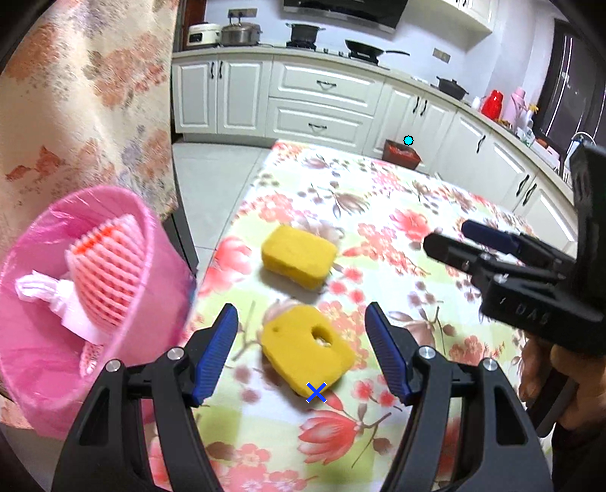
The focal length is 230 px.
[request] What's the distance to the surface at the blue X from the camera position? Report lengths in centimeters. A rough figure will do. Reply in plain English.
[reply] Roughly 14 centimeters from the viewpoint.
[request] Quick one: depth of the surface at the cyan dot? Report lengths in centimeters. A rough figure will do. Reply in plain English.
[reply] It's about 146 centimeters away.
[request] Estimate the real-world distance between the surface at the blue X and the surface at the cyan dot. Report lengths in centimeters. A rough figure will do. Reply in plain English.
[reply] Straight line: 177 centimeters.
